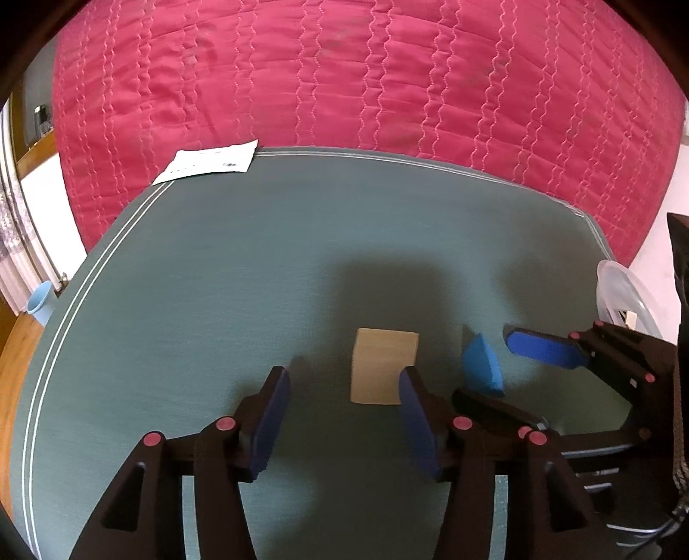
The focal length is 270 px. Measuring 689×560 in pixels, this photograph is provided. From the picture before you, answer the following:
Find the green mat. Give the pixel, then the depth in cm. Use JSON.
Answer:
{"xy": [215, 280], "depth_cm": 17.3}

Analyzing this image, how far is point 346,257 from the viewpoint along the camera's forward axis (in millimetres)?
200

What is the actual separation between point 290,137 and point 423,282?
32.6 centimetres

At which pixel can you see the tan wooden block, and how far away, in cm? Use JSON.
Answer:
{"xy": [385, 366], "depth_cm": 12.0}

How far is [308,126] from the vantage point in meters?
0.342

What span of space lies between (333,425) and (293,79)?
42.9 cm

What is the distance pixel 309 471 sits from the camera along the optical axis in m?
0.104

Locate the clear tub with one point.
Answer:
[620,284]

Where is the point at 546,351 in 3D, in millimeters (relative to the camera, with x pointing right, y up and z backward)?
(125, -31, -127)

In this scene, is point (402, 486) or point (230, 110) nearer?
point (402, 486)

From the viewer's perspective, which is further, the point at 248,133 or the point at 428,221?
the point at 248,133

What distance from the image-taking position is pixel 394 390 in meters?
0.123

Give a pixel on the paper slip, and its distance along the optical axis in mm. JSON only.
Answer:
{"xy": [211, 162], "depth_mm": 298}

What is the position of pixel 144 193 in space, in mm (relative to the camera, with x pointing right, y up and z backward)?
(-266, 144, -255)

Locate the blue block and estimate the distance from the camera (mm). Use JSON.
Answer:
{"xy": [482, 366], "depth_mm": 128}

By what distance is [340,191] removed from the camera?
26.9 centimetres

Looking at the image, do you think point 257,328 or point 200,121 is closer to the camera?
point 257,328

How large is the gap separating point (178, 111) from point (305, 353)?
17.72 inches

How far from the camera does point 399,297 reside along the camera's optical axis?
17.8 centimetres

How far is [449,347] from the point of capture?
156 mm

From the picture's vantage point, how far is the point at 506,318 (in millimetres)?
176

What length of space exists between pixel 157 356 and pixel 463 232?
0.281 metres
